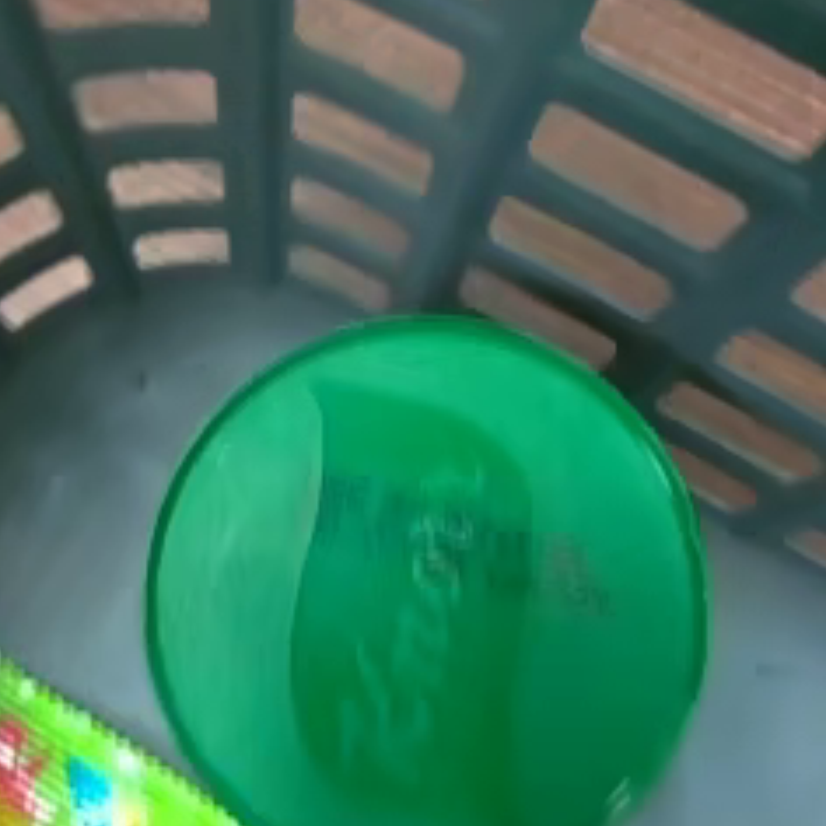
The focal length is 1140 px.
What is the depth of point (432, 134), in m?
0.14
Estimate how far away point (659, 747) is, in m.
0.13
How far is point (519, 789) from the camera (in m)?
0.13
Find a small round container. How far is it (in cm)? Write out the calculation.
Location: (428, 575)
Opposite edges: (148, 603), (705, 603)
Span in pixels = 705 - 148 = 557 px
Physical span: about 6.4 cm
Depth = focal length * physical span / span in pixels = 1140 * 6.4 / 557 = 13.1 cm
